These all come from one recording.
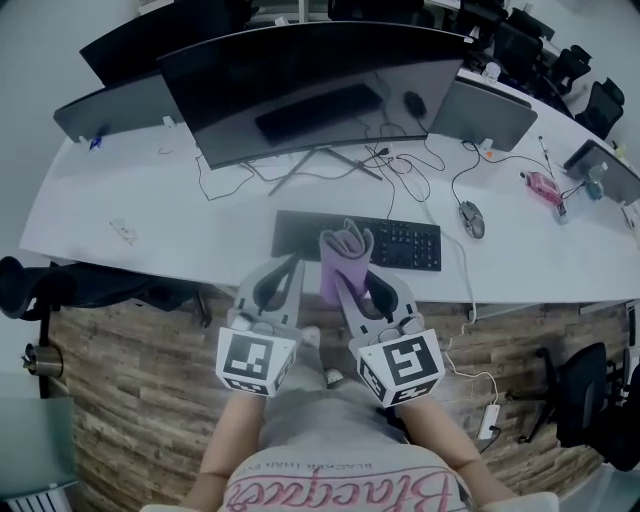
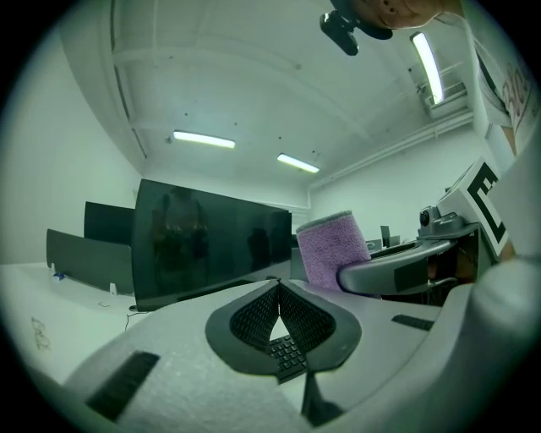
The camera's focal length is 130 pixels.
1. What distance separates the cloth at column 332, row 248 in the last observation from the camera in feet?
0.4 ft
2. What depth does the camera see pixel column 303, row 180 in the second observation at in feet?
14.2 ft
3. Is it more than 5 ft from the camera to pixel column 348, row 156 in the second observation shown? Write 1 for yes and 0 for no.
1
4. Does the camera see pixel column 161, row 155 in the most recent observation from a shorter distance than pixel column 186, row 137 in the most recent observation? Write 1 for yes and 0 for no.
0
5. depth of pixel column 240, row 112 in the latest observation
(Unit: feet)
6.8 ft
